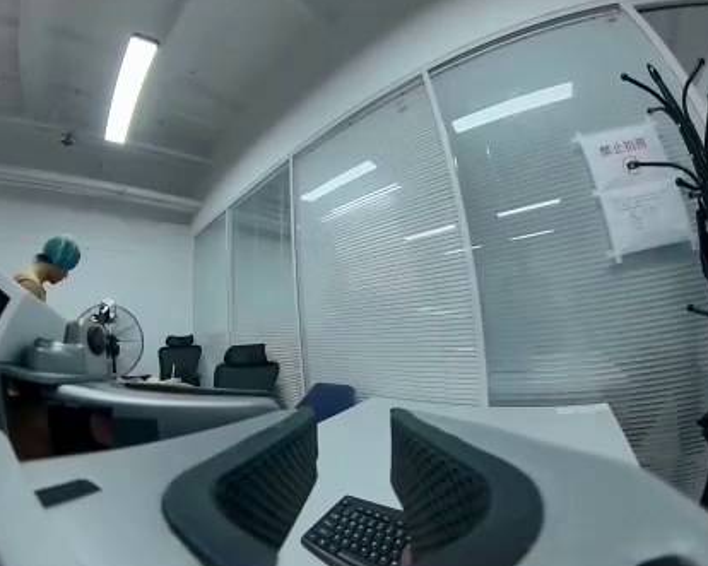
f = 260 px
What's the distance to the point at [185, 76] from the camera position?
Looking through the camera, the point at [185, 76] is about 1.98m away.
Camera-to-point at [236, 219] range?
From the viewpoint of this photo, the point at [236, 219] is 2.39m away.
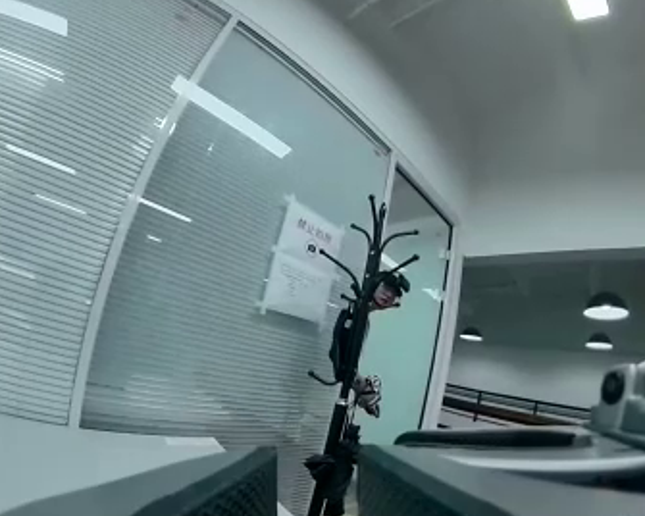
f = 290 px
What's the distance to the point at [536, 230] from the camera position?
Looking through the camera, the point at [536, 230] is about 1.84m away.
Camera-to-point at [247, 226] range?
From the viewpoint of this photo, the point at [247, 226] is 1.05m away.
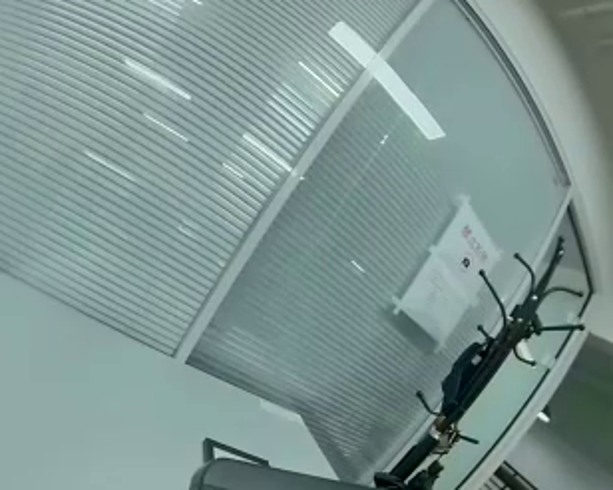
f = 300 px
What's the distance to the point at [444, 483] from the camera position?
Looking through the camera, the point at [444, 483] is about 1.43m away.
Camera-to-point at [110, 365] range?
From the viewpoint of this photo, the point at [110, 365] is 0.50m away.
